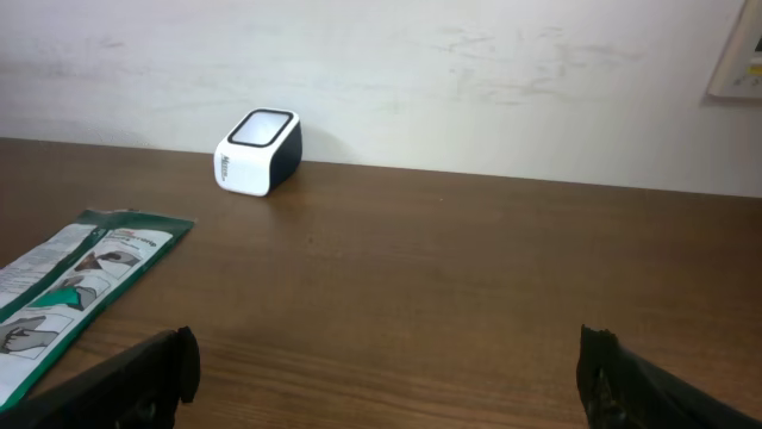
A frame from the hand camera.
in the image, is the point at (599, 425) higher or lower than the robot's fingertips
Lower
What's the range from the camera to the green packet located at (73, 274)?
13.9 in
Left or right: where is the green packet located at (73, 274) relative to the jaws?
Left
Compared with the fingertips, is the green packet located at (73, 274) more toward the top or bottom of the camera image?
Top
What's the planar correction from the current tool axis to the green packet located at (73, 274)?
11.1 in to the left; 5.0 in down
